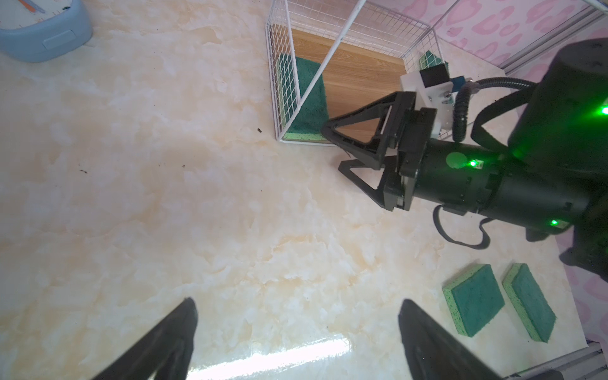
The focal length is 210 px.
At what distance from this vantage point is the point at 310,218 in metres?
0.30

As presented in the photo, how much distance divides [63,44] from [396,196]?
1.250 feet

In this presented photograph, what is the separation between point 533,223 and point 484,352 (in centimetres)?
33.6

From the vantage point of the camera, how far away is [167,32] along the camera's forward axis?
11.25 inches

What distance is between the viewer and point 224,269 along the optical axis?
24.5 cm

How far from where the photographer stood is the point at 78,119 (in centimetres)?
22.6

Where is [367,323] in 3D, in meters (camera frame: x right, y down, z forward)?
(0.096, 0.175, 0.294)

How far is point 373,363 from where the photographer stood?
0.28m

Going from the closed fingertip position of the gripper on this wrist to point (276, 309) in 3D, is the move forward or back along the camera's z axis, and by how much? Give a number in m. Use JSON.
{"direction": "forward", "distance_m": 0.160}

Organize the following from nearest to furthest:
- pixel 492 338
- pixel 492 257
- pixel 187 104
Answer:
pixel 187 104, pixel 492 338, pixel 492 257

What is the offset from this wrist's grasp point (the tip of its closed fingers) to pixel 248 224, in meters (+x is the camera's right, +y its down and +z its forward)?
(-0.062, -0.009, 0.171)

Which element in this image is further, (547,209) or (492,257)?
(492,257)

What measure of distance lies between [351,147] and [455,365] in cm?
16.0

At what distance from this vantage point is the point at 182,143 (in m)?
0.26

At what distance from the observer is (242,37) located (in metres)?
0.33

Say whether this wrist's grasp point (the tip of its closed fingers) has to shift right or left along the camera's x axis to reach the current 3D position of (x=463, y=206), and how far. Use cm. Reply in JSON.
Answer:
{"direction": "right", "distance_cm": 14.6}

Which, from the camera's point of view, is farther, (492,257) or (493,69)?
(493,69)

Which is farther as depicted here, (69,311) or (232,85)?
(232,85)

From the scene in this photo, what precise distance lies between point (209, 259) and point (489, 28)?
0.85 metres

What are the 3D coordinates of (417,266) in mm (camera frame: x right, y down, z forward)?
(198, 121, 352)

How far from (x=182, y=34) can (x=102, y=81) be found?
117mm

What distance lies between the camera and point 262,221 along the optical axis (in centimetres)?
27.3

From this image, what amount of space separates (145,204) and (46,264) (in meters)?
0.09

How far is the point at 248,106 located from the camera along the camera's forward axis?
305 mm

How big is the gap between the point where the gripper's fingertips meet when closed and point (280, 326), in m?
0.19

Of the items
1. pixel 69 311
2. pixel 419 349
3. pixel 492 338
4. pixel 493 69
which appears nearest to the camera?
pixel 419 349

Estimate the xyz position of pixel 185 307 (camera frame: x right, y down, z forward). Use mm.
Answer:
(-47, 46, 88)
